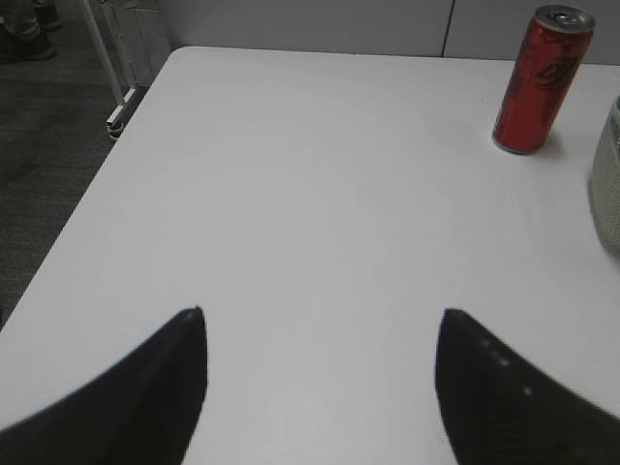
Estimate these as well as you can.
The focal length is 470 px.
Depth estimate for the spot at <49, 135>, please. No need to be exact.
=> 169 centimeters
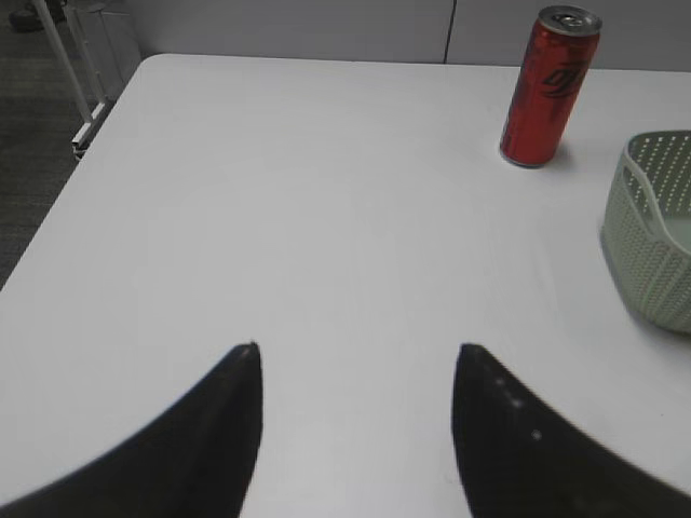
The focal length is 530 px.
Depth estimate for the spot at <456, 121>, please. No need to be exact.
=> 60 centimeters
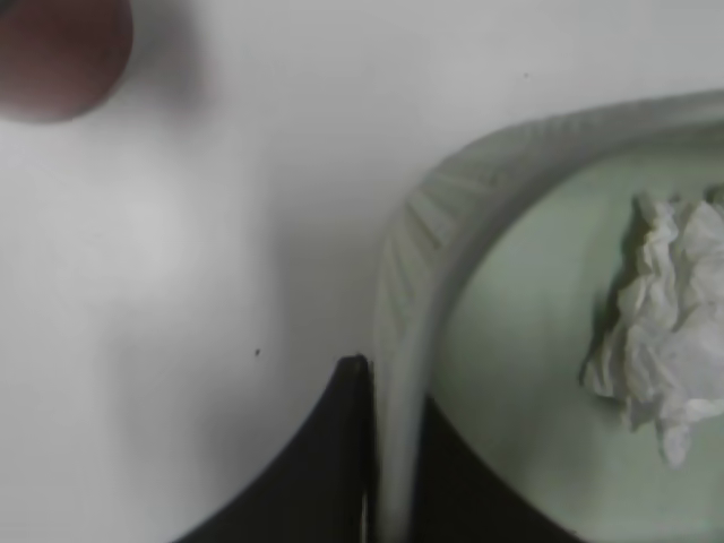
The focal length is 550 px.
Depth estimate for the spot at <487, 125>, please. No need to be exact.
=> 19 centimeters
